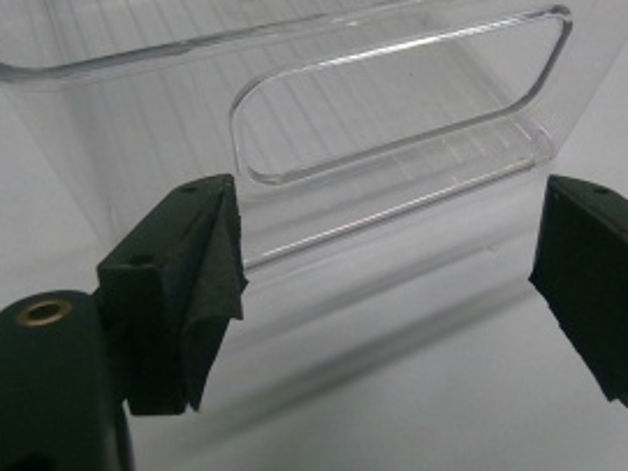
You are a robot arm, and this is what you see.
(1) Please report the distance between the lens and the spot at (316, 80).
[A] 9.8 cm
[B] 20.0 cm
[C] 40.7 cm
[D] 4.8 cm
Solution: B
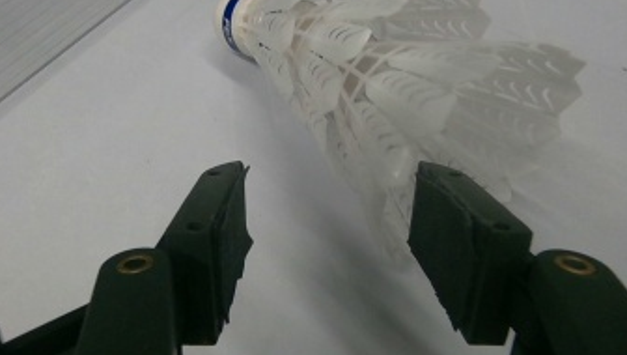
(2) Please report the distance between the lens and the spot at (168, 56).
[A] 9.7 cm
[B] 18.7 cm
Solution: B
